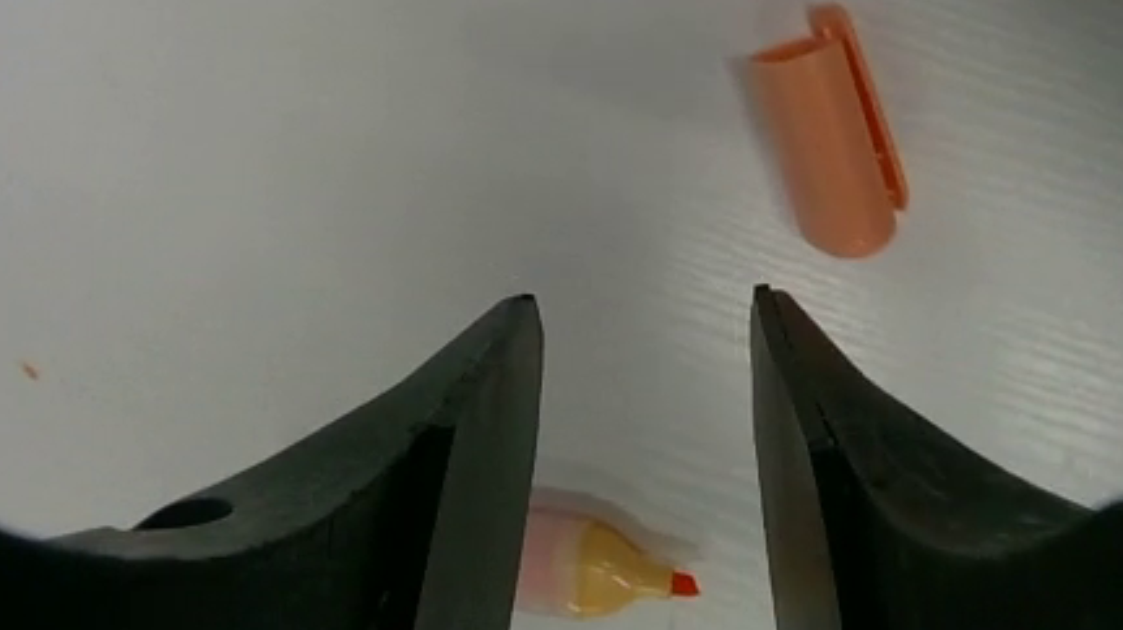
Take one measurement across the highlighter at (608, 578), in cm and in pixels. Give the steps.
True span ≈ 1.9 cm
Endpoints: (603, 614), (616, 529)
Span in pixels = √((616 − 603)² + (614 − 529)²) = 86 px
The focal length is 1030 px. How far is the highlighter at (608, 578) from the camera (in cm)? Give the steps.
Distance from the camera = focal length × true span ÷ span in pixels = 1030 × 1.9 ÷ 86 = 22.8 cm
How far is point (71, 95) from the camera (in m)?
0.228
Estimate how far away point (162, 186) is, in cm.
23.1
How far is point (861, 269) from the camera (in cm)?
20.9
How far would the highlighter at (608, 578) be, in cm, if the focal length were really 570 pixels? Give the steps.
Distance from the camera = focal length × true span ÷ span in pixels = 570 × 1.9 ÷ 86 = 12.6 cm
